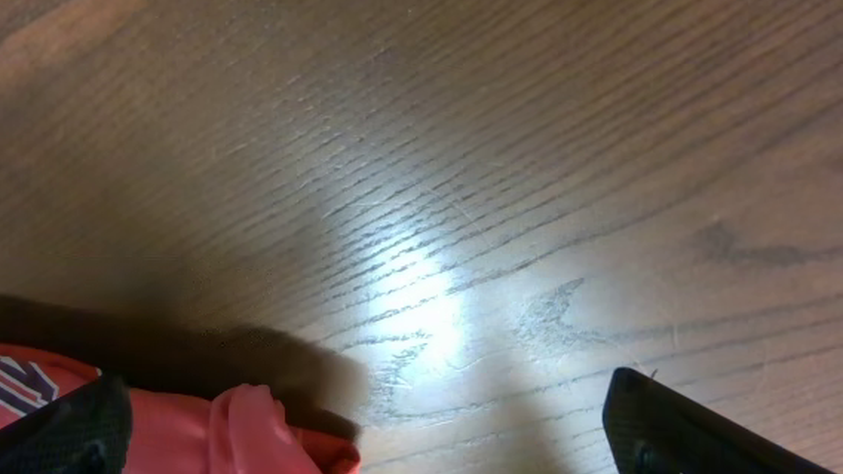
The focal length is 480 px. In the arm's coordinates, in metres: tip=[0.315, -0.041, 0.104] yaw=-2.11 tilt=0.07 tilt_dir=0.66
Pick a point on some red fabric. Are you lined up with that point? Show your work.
Red fabric: pixel (217, 452)
Spot straight below the gripper: (383, 207)
Gap right in the image ≈ -0.070 m
Gap up in the image ≈ -0.103 m
Image right, in the arm's axes = (cos(yaw), sin(yaw)) = (cos(-2.11), sin(-2.11)) = (-0.513, -0.858)
Image up, in the arm's axes = (-sin(yaw), cos(yaw)) = (0.858, -0.513)
Move = gap right × image right + gap up × image up = -0.070 × (-0.513, -0.858) + (-0.103) × (0.858, -0.513) = (-0.052, 0.113) m
Goal = tip + move = (0.315, -0.041) + (-0.052, 0.113) = (0.263, 0.072) m
Length of the move = √((-0.052)² + 0.113²) = 0.124 m
Lined up (within 0.02 m)? 0.124 ≥ 0.02, so no
